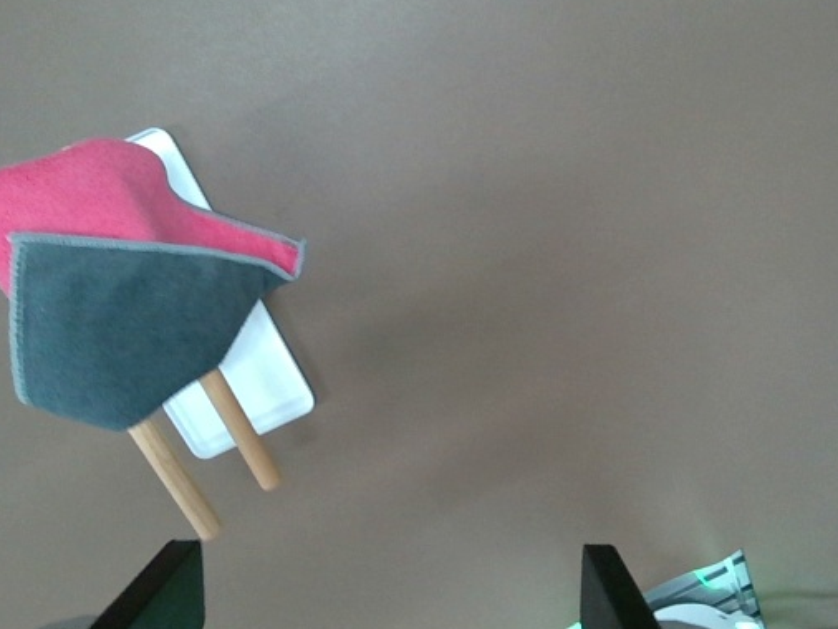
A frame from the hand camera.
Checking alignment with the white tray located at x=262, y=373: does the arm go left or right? Left.
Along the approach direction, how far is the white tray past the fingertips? 0.344 metres.
